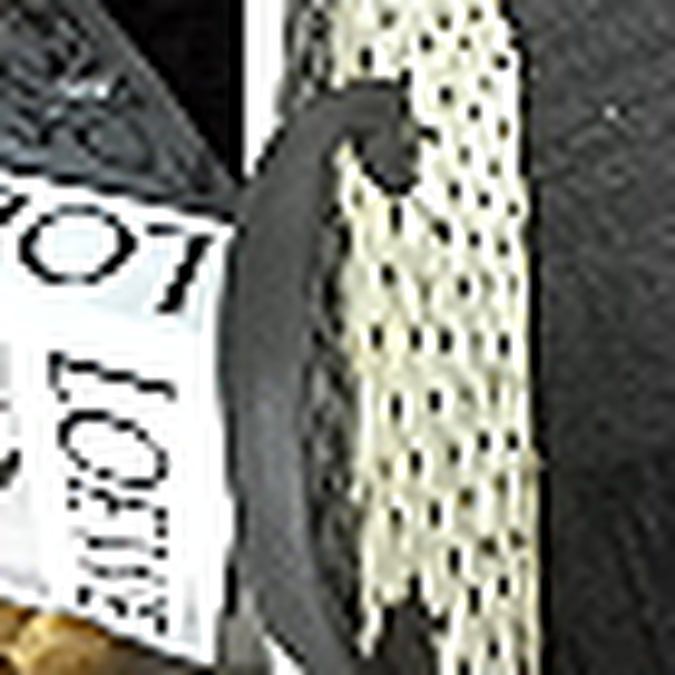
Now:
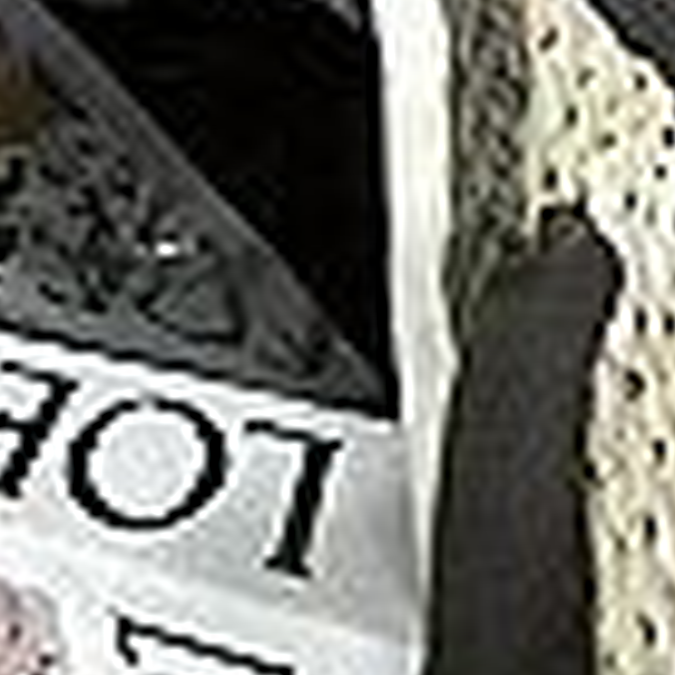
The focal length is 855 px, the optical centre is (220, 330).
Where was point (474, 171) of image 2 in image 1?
[296, 32]
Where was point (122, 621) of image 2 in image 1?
[54, 355]
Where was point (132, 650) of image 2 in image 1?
[64, 387]
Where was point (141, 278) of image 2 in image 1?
[79, 115]
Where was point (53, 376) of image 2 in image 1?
[10, 191]
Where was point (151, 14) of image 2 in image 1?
out of view
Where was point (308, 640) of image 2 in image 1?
[176, 356]
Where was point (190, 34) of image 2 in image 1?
out of view
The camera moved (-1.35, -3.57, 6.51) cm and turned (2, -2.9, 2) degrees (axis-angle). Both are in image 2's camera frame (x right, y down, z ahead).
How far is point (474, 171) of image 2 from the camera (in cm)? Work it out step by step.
Match in image 1: (296, 32)
Lens distortion: small
Without the rotation = (296, 32) rotated by (-2, 2.9, -2) degrees = (329, 60)
Disparity in x = 329 - 474 = -145 px
Pixels from centre = 329 - 220 = 109 px
Depth = (focal length * move right - pixels from centre * move ahead) / disparity = (855 * (-1.35) - 109 * 6.51) / (-145) = (-1154.25 - 709.59) / (-145) = -1863.84 / (-145) = 12.9 cm
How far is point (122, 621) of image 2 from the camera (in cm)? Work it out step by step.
Match in image 1: (54, 355)
Lens distortion: small
Without the rotation = (54, 355) rotated by (-2, 2.9, -2) degrees = (100, 390)
Disparity in y = 390 - 621 = -231 px
Pixels from centre = 390 - 330 = 60 px
Depth = (focal length * move down - pixels from centre * move ahead) / disparity = (855 * (-3.57) - 60 * 6.51) / (-231) = (-3052.35 - 390.6) / (-231) = -3442.95 / (-231) = 14.9 cm
